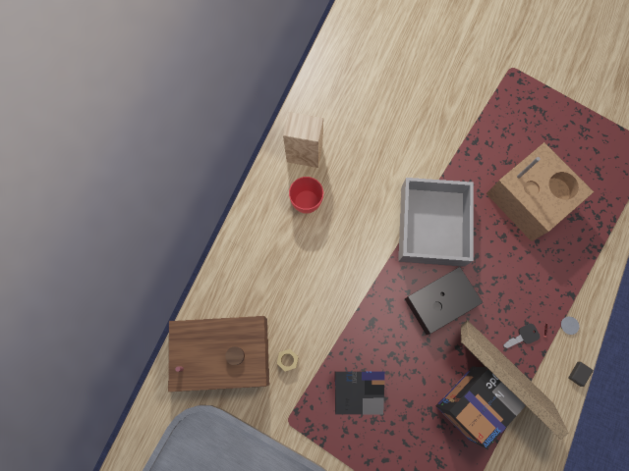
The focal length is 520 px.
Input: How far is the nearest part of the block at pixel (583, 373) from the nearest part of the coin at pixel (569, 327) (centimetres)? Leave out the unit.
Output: 4
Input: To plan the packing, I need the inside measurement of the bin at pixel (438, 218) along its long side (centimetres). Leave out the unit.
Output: 10
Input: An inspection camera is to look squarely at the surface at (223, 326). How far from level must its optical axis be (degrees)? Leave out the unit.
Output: 90
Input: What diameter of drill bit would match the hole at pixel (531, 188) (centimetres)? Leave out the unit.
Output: 2
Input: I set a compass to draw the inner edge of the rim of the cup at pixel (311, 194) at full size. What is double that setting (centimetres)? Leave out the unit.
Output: 4
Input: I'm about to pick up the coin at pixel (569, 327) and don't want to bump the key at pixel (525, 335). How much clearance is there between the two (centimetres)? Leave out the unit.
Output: 3
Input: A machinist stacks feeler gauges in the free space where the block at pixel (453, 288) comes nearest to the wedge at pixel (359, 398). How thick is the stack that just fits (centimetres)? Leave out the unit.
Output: 8
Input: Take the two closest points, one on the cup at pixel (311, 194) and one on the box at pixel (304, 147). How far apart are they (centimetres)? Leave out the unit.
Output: 3
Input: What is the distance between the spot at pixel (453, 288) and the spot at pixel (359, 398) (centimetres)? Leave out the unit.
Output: 19
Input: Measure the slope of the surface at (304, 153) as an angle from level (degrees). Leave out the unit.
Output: 90
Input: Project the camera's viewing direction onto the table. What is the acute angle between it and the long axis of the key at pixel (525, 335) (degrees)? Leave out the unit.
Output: 66
